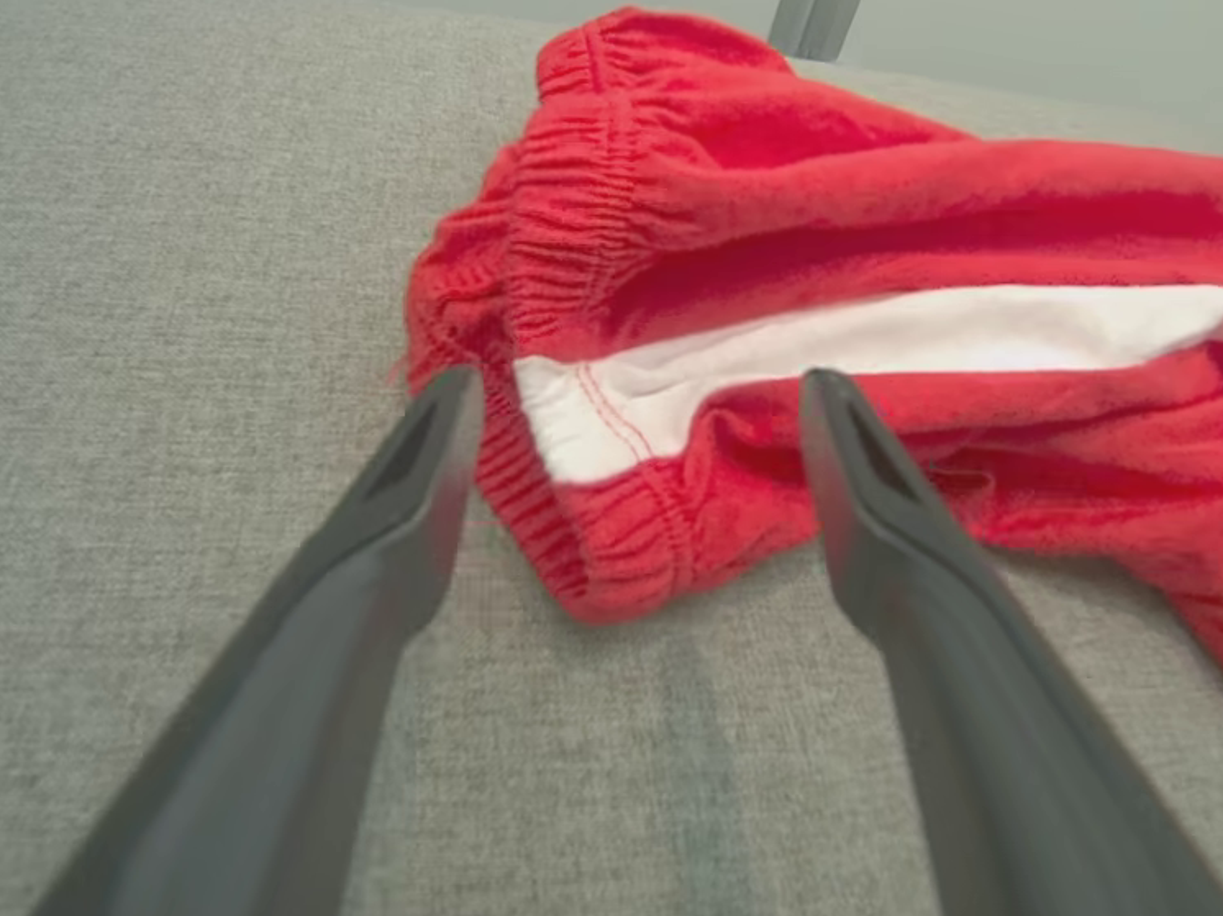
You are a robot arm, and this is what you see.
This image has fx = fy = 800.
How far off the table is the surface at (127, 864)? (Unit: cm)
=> 6.6cm.
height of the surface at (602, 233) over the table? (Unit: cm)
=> 5.9cm.
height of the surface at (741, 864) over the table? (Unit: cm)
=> 0.0cm.
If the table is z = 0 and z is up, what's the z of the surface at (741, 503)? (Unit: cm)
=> 2.6cm.
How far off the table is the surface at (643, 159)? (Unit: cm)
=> 6.7cm.
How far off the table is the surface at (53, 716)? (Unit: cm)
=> 0.0cm.
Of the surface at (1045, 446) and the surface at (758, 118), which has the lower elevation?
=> The surface at (1045, 446).
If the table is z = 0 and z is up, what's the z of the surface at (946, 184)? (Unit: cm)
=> 6.2cm.
